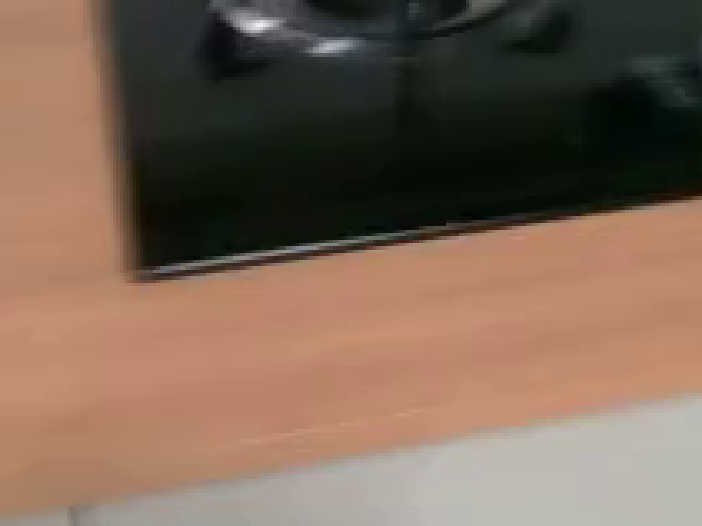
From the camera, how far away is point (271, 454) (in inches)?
15.55

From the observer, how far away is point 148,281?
0.438m

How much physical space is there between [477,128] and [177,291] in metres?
0.167

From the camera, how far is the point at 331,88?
1.732ft

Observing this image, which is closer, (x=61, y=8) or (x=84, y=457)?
(x=84, y=457)

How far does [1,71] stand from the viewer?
538 millimetres

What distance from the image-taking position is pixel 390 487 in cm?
43.8

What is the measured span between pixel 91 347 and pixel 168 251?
0.057 meters

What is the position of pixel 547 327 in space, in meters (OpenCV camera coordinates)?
(0.076, 0.025, 0.429)

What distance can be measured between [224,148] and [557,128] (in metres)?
0.156

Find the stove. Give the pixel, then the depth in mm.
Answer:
(647, 24), 569 mm

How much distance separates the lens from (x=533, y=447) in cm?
43.7

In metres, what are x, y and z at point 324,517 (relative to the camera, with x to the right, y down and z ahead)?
(-0.012, 0.105, 0.449)

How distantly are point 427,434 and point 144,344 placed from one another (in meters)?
0.113

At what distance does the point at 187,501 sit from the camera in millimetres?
424

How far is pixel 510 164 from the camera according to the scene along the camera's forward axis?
0.493 m
